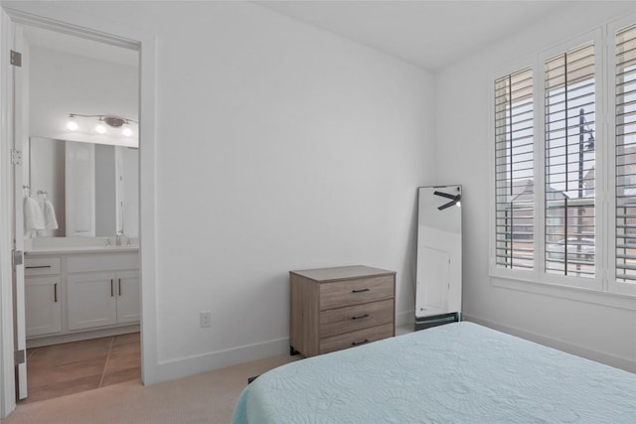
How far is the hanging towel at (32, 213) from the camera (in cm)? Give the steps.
Endpoints: (28, 195), (30, 235)
Physical size ≈ 38.5 cm
Size in the image = √((30 − 28)² + (235 − 195)²) = 40 px
Focal length ≈ 330 px
Distance from the camera = focal length × physical size ÷ size in the image = 330 × 38.5 ÷ 40 = 317.6 cm
